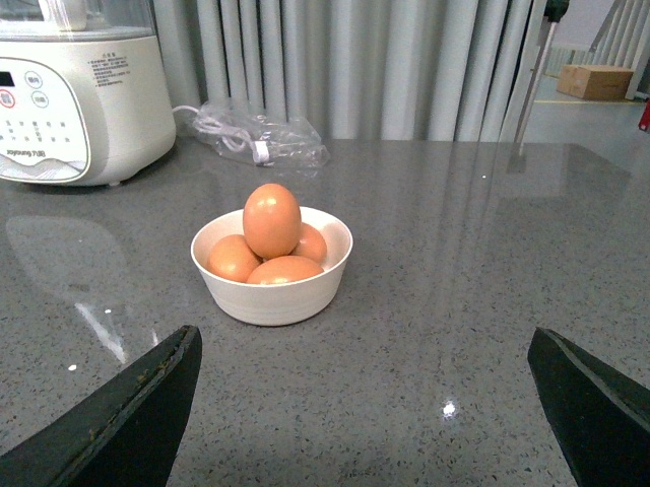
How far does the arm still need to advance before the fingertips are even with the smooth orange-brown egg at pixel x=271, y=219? 17.8 cm
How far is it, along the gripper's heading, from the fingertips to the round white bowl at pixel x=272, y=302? 13.5 cm
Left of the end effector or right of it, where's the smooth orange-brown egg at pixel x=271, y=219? left
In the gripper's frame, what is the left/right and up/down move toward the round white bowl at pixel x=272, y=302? left by 4.3 cm and down by 9.3 cm
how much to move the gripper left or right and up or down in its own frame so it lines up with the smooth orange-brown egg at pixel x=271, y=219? left by 4.6 cm and down by 5.4 cm
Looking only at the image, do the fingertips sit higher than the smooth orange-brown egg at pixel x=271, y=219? no
